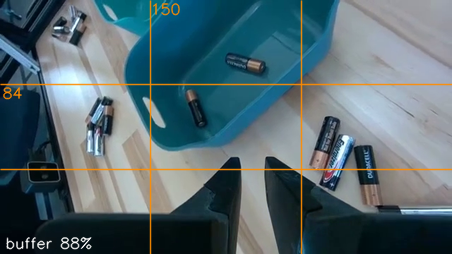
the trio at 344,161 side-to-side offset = Right by 0.088 metres.
